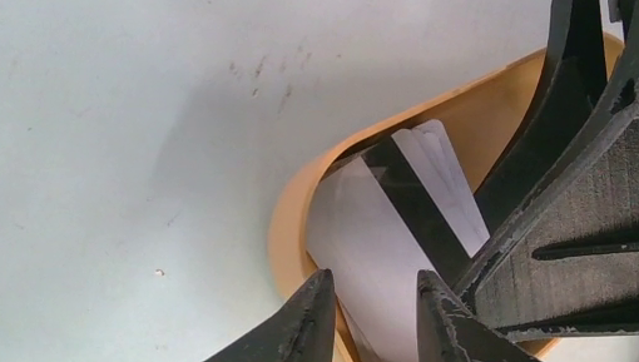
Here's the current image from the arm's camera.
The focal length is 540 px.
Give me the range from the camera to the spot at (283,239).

18.4 cm

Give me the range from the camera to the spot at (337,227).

19.4 cm

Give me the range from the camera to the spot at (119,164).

18.5 cm

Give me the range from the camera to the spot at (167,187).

18.9 cm

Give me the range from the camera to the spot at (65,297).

17.3 cm

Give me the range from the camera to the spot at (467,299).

14.6 cm

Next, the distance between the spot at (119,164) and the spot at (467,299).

12.0 cm

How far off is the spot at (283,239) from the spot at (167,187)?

4.3 cm

